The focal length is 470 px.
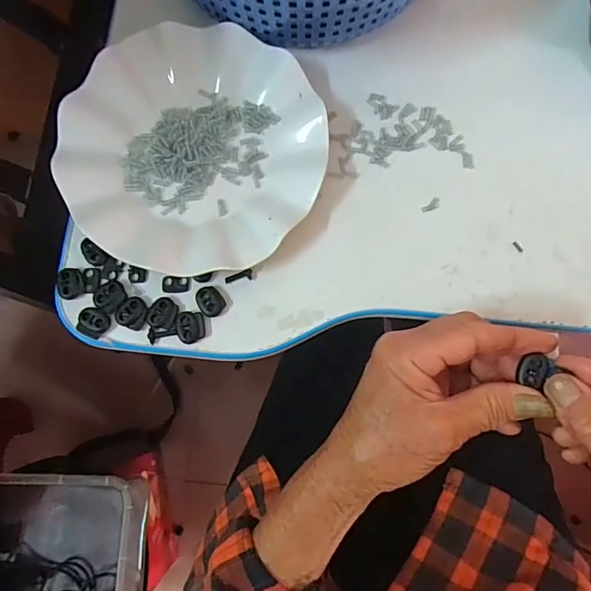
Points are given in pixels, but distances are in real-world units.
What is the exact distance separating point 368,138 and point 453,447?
0.724ft

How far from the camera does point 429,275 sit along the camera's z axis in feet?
1.05

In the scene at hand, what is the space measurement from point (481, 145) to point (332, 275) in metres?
0.15

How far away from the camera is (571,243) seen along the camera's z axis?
328 mm

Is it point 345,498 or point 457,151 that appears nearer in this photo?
point 345,498

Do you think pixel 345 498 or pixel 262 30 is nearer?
pixel 345 498

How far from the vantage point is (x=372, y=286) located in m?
0.32

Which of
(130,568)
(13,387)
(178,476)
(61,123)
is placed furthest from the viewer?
(13,387)

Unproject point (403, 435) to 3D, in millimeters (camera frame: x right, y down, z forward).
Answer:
(56, 72, 243)

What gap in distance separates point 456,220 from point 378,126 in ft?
0.29

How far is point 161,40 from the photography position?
0.34 meters

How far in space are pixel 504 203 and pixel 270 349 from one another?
0.636 feet

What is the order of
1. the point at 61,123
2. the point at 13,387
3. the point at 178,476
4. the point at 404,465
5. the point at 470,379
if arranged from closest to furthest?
the point at 404,465 → the point at 470,379 → the point at 61,123 → the point at 178,476 → the point at 13,387

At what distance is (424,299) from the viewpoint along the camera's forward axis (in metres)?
0.32

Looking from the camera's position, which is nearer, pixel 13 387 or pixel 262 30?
pixel 262 30

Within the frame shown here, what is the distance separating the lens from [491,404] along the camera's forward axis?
0.25m

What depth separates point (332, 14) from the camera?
311mm

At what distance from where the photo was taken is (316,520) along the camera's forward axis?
27.0 centimetres

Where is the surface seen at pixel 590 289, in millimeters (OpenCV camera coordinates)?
(201, -4, 322)

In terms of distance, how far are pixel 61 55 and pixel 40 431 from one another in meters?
0.74

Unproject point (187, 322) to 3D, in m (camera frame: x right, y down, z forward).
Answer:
(-0.072, 0.018, 0.315)

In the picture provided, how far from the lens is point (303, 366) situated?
496 millimetres

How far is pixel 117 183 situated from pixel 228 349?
14.3 cm
